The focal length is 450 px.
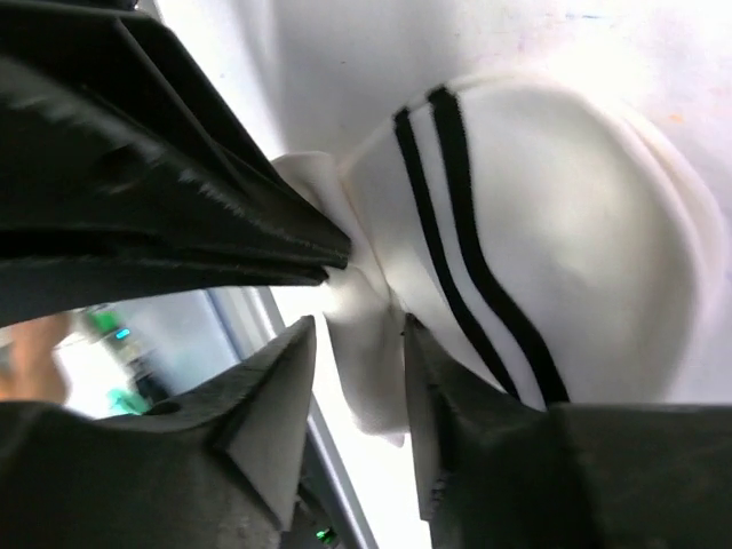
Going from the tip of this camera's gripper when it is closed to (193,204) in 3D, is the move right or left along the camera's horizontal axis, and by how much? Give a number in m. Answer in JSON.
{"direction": "left", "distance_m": 0.028}

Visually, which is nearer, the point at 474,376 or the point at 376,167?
the point at 474,376

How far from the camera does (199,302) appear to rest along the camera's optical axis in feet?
1.05

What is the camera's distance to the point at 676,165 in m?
0.08

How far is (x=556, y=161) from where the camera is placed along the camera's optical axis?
92 mm

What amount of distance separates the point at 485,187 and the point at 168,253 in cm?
7.2

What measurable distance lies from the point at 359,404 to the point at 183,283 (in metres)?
0.08

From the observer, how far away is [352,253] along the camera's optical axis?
5.60 inches

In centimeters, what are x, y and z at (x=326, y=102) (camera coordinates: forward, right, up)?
(13.3, -1.4, 5.0)

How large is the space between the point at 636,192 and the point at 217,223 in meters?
0.08

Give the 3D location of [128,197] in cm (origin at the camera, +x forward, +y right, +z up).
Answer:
(7.2, -4.0, 1.2)

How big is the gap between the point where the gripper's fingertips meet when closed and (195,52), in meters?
0.12

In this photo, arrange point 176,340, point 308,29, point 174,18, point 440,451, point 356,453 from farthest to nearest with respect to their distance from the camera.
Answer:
point 176,340, point 356,453, point 174,18, point 308,29, point 440,451

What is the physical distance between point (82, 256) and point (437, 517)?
0.07 meters

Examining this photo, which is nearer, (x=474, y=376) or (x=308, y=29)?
(x=474, y=376)

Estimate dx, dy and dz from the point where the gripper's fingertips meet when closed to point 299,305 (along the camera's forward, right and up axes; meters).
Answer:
(0.063, -0.031, 0.003)

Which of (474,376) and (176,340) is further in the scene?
(176,340)

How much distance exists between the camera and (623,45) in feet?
0.24

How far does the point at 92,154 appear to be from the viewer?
6.1cm

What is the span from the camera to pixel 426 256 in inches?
5.22

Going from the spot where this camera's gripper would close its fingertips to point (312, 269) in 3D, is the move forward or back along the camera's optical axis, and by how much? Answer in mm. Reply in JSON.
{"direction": "back", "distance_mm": 18}

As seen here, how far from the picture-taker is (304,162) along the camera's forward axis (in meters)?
0.14

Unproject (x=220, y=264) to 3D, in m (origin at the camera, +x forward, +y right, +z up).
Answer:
(0.102, -0.035, 0.002)

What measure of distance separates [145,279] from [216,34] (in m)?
0.11

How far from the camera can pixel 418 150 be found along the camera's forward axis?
0.383 ft

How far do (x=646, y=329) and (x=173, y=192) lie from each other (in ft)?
0.32

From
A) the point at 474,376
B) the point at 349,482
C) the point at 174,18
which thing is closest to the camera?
the point at 474,376
